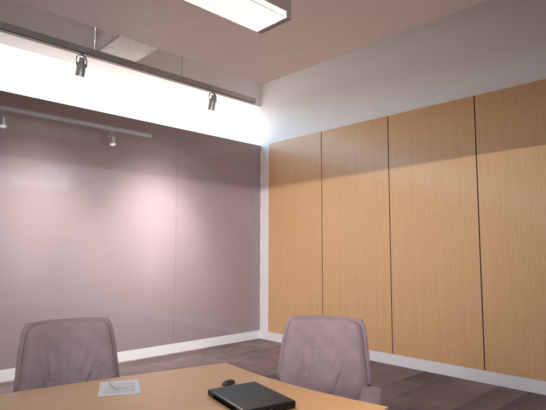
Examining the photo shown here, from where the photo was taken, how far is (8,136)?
16.6 ft

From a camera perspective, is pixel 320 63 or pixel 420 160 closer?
pixel 420 160

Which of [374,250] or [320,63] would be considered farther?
[320,63]

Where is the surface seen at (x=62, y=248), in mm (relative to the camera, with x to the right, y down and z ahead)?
(-2394, 493, 5368)

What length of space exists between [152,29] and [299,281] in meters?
4.16

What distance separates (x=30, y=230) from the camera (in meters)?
5.15

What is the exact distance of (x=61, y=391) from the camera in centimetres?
201

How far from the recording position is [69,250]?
17.8ft

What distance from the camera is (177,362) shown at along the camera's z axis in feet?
18.8

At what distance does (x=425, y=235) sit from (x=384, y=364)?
1.63m

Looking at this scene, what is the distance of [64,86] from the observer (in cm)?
584

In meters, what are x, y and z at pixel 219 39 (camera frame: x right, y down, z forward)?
(-0.45, -1.37, 3.94)

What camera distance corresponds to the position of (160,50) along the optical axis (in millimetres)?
6461

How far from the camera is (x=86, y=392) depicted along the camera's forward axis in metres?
1.99

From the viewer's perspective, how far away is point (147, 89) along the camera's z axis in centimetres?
664

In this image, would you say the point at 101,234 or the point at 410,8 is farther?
the point at 101,234

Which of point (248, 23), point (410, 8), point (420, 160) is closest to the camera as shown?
point (248, 23)

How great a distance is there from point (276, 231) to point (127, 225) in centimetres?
229

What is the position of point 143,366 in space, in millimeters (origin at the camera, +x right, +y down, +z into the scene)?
(-1521, 1889, 5539)

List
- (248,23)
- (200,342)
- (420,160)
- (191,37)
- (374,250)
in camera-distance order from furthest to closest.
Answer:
1. (200,342)
2. (374,250)
3. (420,160)
4. (191,37)
5. (248,23)

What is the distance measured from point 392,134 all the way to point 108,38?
11.8 ft

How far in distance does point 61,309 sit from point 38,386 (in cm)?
307

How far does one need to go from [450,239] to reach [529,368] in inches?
57.7
